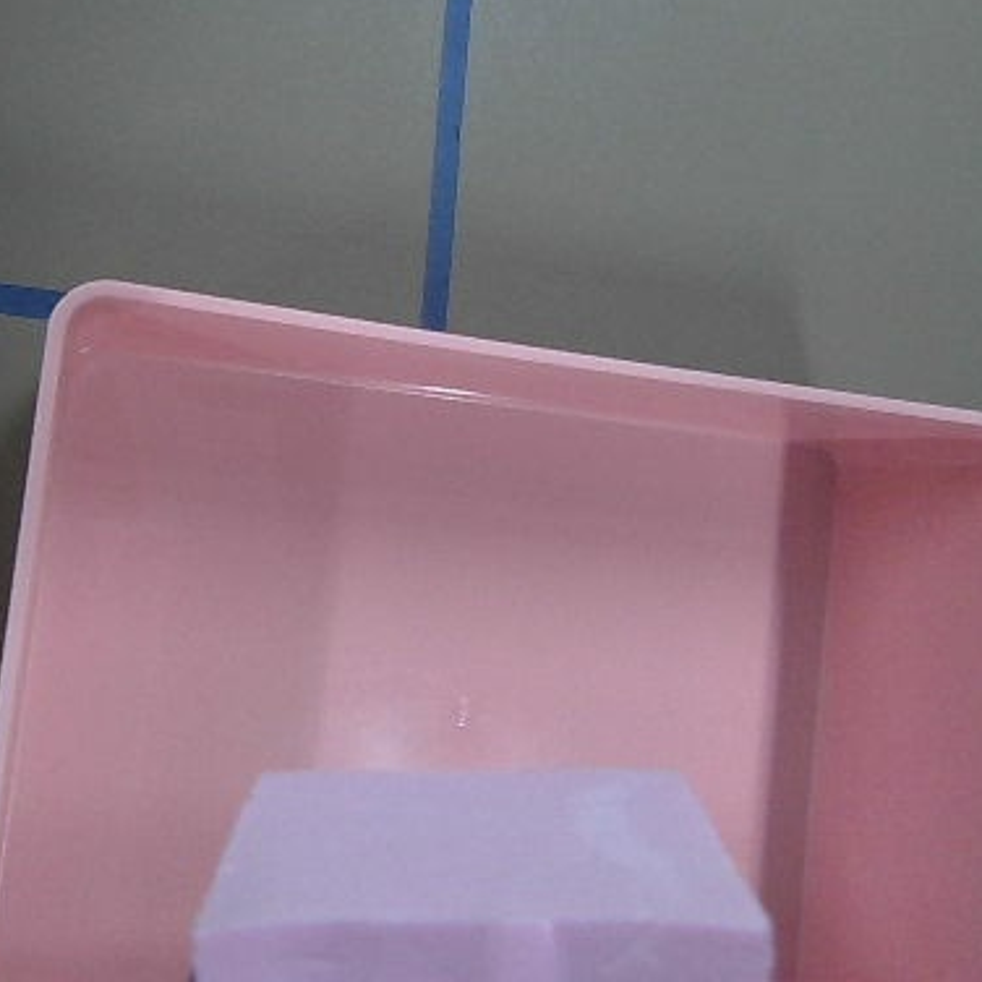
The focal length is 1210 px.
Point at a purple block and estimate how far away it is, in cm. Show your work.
Location: (534, 876)
Endpoints: (215, 876), (737, 876)
Size in pixels = 737 - 215 = 522 px
Physical size ≈ 6.9 cm
Distance from the camera = focal length * physical size / size in pixels = 1210 * 6.9 / 522 = 16.0 cm
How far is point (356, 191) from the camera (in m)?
0.439
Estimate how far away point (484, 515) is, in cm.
44.5
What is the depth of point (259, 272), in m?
0.427
